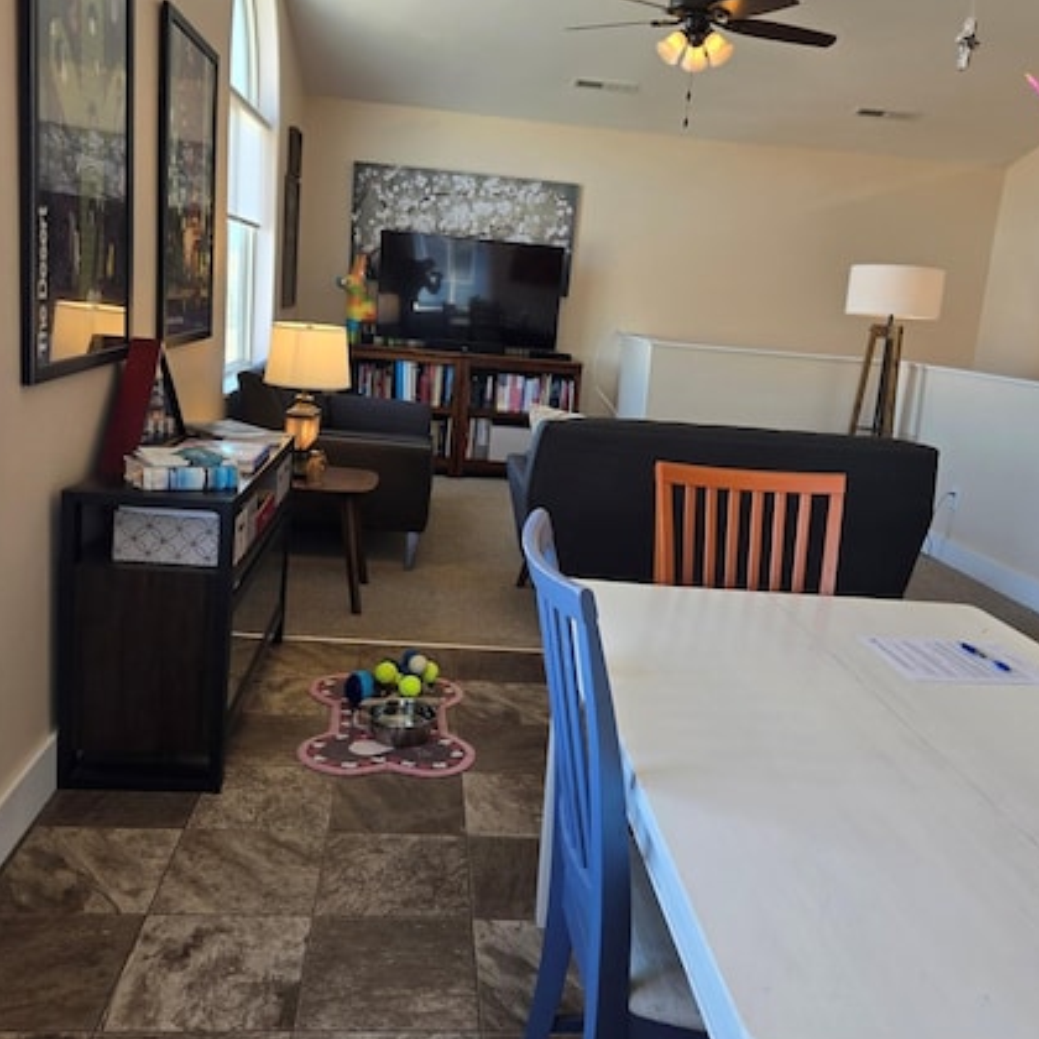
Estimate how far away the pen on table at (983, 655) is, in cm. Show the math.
Endpoints: (959, 644), (1012, 671)
Physical size ≈ 10.5 cm
Size in pixels = √((1012 − 959)² + (671 − 644)²) = 59 px
Focal length ≈ 950 px
Depth = focal length × physical size / size in pixels = 950 × 10.5 / 59 = 169.1 cm
